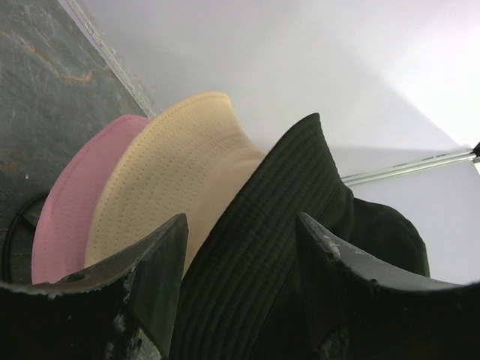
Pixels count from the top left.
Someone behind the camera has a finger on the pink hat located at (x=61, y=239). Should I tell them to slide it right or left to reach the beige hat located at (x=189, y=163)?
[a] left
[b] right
[b] right
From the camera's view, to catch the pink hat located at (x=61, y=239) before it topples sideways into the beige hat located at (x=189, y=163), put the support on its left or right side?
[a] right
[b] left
[a] right
